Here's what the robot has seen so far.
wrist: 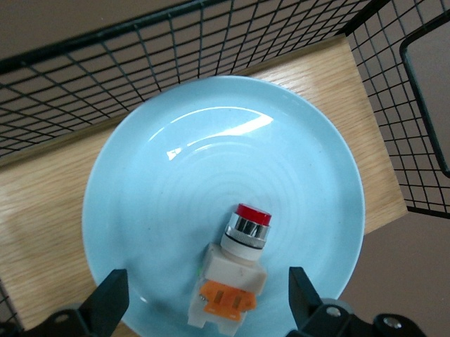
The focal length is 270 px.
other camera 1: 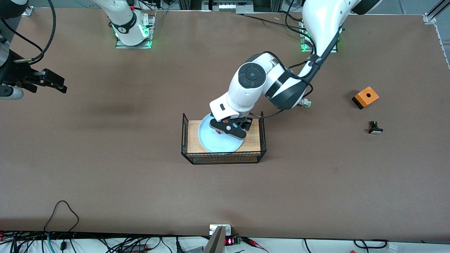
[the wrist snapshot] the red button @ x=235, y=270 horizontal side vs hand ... Right
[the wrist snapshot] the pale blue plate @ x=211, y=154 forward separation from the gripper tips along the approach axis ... 23 millimetres
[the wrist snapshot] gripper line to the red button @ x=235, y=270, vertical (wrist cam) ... Up: 5 millimetres
